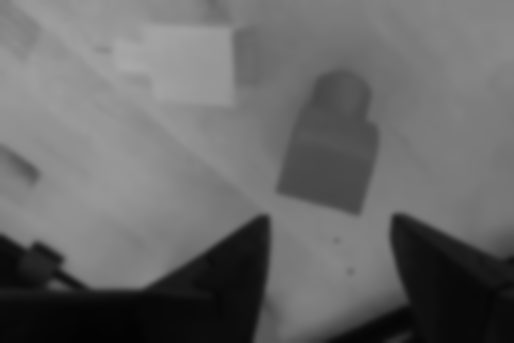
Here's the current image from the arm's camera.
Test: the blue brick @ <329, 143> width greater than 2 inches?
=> no
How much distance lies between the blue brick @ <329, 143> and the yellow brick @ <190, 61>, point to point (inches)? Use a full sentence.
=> Measured point to point, the blue brick @ <329, 143> and the yellow brick @ <190, 61> are 2.6 inches apart.
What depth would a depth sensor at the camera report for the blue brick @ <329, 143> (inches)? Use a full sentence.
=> In this image, the depth of the blue brick @ <329, 143> is roughly 4.4 inches.
